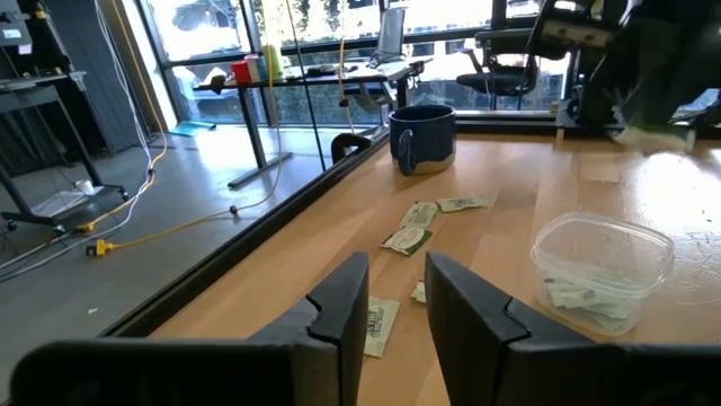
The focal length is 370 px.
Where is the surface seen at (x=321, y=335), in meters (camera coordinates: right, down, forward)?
(-0.007, 0.021, 0.059)

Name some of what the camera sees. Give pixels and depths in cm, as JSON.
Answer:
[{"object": "dark blue mug", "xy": [425, 139], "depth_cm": 54.2}]

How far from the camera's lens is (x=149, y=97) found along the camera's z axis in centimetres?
428.4

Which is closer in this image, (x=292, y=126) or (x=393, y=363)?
(x=393, y=363)

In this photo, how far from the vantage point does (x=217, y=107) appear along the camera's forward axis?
4.387 meters

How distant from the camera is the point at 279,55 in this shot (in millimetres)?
2339

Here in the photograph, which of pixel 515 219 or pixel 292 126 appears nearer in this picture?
pixel 515 219

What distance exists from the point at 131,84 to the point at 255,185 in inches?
95.22

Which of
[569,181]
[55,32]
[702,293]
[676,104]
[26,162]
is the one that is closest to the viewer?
[676,104]

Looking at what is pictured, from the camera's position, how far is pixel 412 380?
0.835 feet

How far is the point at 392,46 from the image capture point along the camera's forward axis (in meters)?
2.600

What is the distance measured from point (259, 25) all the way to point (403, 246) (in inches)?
149.69

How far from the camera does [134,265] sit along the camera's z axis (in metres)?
2.091

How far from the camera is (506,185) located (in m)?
0.512

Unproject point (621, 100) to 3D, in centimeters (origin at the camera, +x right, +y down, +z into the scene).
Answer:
(19.2, -7.9, 26.9)

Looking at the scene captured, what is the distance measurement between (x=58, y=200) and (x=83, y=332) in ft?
5.452

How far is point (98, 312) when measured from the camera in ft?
5.681

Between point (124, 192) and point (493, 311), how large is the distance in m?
3.520
